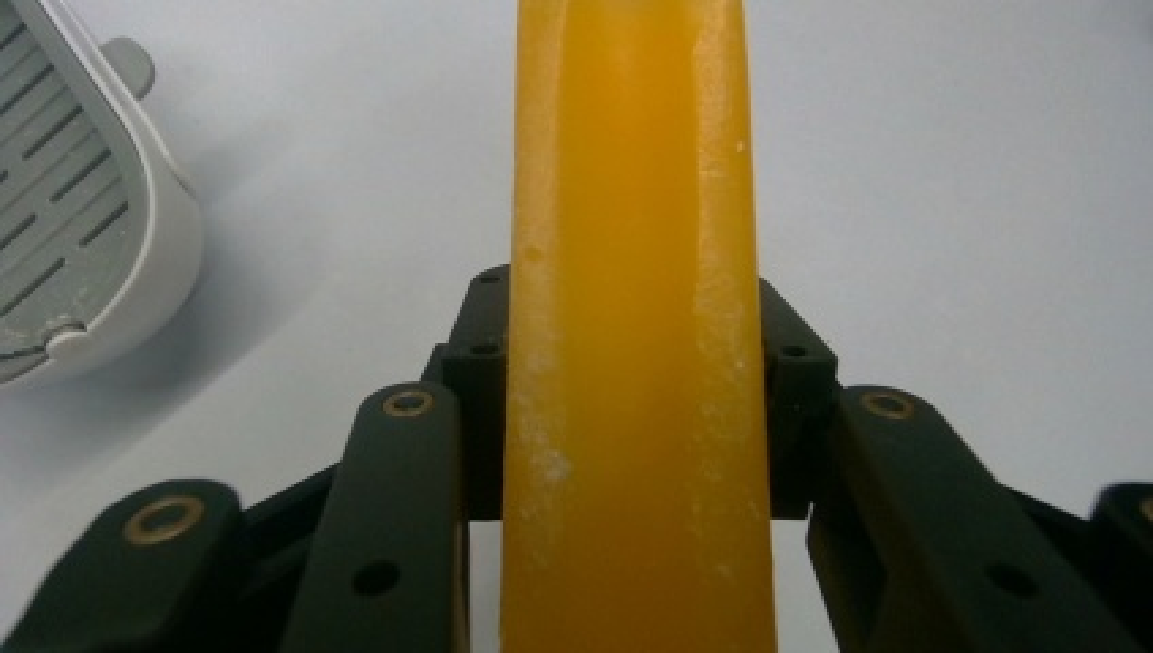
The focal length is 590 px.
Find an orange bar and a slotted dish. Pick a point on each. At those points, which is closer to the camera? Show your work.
Orange bar: pixel (632, 338), depth: about 7.4 cm
Slotted dish: pixel (82, 232), depth: about 16.4 cm
Depths: 7.4 < 16.4
Answer: orange bar
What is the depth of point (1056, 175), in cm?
24.9
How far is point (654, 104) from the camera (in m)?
0.079
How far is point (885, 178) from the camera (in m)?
0.240
